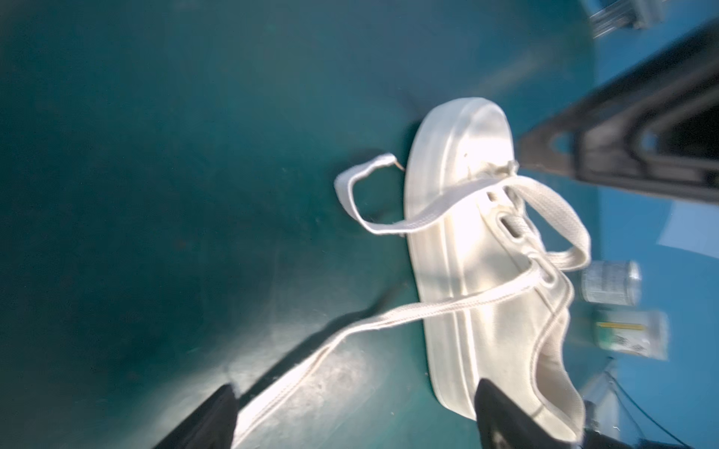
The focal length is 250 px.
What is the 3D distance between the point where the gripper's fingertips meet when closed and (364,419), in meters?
0.104

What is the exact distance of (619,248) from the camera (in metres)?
0.535

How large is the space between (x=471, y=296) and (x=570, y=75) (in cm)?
50.3

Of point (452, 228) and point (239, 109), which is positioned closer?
point (239, 109)

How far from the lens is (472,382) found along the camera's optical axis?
0.594 feet

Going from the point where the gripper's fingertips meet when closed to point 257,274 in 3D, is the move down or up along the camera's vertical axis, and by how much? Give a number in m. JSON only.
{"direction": "up", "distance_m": 0.034}

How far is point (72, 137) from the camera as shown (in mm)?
97

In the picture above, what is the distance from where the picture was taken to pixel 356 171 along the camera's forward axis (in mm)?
168

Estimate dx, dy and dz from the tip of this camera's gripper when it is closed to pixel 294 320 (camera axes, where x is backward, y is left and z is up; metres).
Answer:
(-0.053, 0.035, 0.007)

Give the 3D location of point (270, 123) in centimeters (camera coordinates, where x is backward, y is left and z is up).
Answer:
(-14.1, 4.8, 6.1)

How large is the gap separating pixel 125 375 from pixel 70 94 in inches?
4.20

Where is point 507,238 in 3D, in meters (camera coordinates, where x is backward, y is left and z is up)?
(-0.172, -0.104, 0.002)

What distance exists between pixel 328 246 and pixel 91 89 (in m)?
0.123

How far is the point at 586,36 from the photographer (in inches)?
19.68

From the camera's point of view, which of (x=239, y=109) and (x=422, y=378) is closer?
(x=239, y=109)

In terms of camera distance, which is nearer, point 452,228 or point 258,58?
point 258,58

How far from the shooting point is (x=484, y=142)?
0.184 meters

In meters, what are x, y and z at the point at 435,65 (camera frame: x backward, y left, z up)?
(-0.225, -0.072, 0.147)

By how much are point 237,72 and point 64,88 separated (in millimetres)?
67

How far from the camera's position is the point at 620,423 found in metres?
0.567

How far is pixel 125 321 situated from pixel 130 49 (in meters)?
0.108

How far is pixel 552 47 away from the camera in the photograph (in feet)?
1.296

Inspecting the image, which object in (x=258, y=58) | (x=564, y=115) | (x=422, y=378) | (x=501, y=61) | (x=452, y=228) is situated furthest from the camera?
(x=501, y=61)

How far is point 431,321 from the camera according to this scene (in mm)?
202

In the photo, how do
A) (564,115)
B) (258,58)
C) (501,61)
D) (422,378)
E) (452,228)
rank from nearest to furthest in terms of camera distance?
(564,115) → (258,58) → (452,228) → (422,378) → (501,61)

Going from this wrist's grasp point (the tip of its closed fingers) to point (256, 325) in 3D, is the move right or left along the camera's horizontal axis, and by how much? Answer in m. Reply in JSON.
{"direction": "left", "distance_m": 0.053}

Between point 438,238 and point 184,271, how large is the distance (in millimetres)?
155
